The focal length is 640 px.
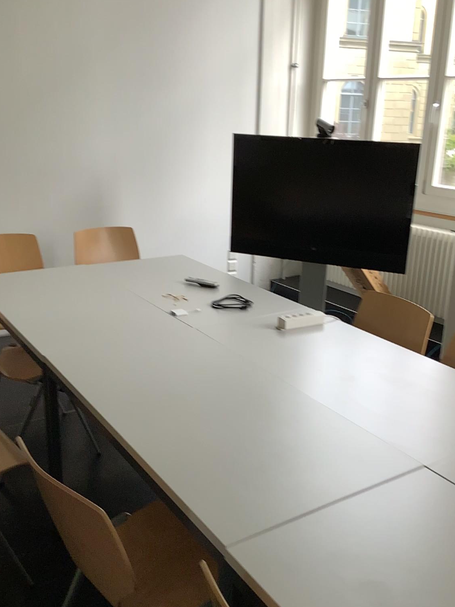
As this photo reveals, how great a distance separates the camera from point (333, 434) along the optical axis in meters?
1.75

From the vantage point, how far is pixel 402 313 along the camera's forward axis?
2.70 m

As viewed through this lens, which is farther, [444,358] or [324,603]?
[444,358]

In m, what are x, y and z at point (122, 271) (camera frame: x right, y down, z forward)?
(-0.54, -0.17, 3.34)

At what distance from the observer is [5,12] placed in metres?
3.99

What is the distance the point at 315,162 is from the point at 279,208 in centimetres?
40

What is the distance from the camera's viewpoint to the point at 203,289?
3.09m

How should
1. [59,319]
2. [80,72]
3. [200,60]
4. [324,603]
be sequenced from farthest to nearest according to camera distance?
[200,60] → [80,72] → [59,319] → [324,603]

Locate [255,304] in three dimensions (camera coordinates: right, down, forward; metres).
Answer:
(0.12, 0.01, 2.89)

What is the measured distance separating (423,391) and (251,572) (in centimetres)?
103

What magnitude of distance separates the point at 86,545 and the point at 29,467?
56 centimetres

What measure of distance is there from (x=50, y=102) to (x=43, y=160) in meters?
0.38

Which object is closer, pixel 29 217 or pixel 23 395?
pixel 23 395

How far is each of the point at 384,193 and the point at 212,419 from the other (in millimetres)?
2766

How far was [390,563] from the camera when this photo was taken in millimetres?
1255

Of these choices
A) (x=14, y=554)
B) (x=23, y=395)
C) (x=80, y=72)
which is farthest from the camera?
(x=80, y=72)

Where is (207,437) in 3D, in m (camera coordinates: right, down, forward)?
(-0.06, 0.36, 1.72)

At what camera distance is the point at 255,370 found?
2.17 meters

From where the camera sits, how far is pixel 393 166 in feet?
13.5

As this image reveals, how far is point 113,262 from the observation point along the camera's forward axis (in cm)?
376

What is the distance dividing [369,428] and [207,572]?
2.26 ft

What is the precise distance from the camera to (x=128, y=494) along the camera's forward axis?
267 cm

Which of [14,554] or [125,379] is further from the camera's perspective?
[14,554]
